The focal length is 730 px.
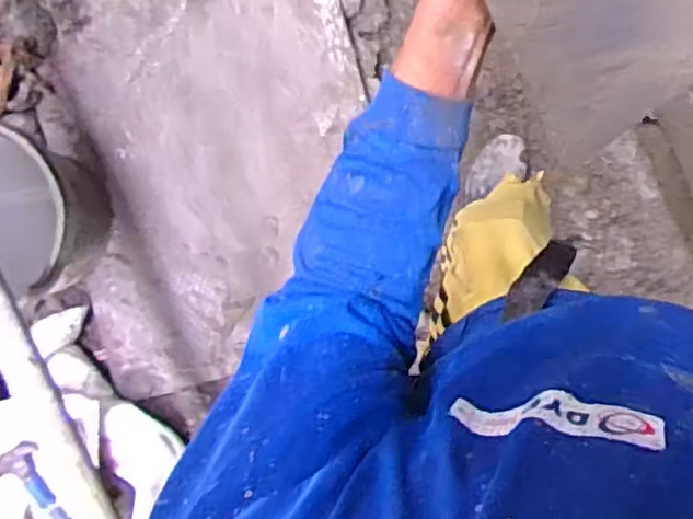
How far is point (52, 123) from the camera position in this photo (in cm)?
145.2

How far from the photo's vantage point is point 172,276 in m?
1.47

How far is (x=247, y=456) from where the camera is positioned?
12.01 inches

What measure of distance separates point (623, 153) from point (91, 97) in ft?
3.54

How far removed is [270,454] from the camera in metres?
0.30

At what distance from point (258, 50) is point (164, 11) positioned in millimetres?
199

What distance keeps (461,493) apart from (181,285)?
1245 millimetres

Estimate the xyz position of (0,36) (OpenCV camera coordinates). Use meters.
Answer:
(-0.680, -0.440, 1.462)

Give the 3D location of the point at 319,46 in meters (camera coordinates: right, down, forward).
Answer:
(-0.051, -0.399, 1.357)

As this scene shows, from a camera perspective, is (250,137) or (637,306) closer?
(637,306)

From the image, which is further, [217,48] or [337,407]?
[217,48]

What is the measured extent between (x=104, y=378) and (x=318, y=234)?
1.17 m

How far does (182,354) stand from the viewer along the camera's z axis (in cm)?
148.6

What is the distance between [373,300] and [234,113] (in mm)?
1025

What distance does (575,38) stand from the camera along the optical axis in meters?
0.35

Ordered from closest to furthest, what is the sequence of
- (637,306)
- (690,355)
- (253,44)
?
1. (690,355)
2. (637,306)
3. (253,44)

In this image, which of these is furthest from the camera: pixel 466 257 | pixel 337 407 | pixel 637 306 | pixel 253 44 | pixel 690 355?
pixel 253 44

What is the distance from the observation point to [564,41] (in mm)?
351

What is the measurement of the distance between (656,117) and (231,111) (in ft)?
2.58

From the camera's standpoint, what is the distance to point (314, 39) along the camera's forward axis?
1.35m

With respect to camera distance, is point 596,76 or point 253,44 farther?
point 253,44

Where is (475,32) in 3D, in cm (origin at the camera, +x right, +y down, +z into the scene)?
(7.1, -12.5, 39.5)

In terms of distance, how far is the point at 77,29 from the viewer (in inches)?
56.14
